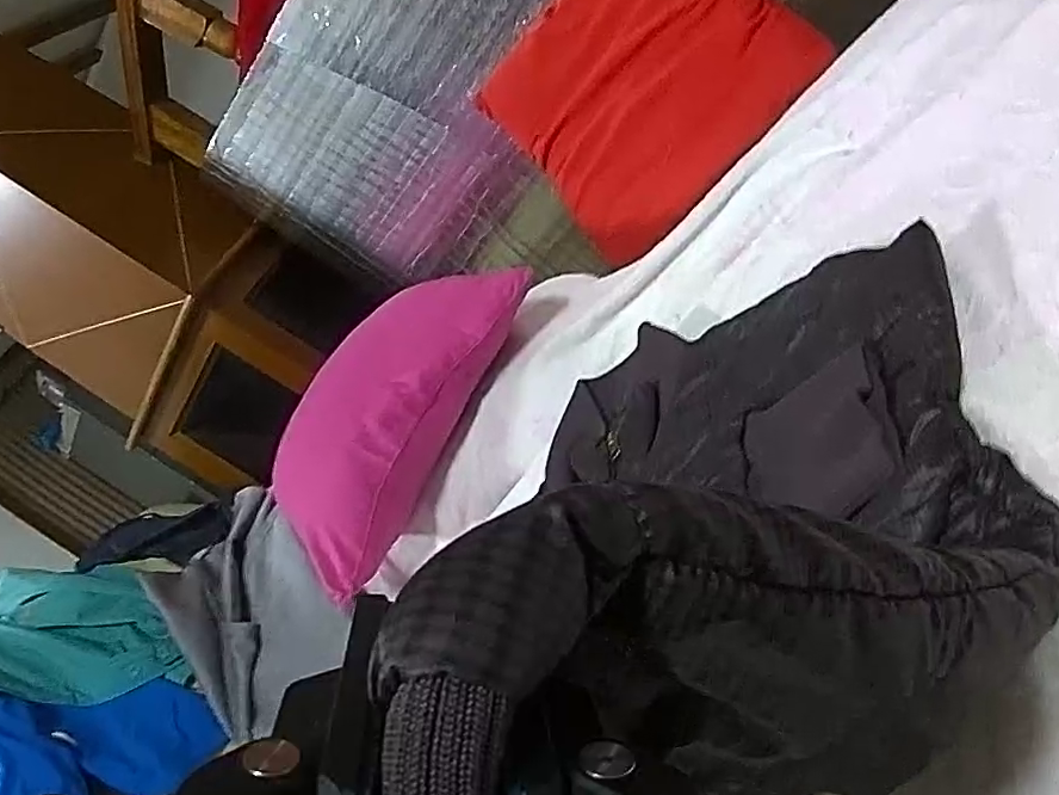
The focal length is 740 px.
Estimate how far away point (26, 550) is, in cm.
479.7
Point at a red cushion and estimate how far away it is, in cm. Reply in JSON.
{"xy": [655, 68], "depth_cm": 75.8}
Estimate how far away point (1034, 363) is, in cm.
24.8
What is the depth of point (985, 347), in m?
0.28
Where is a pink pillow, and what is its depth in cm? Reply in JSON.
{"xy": [364, 439], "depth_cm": 74.2}
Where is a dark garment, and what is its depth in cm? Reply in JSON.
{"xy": [165, 537], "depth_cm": 127.2}
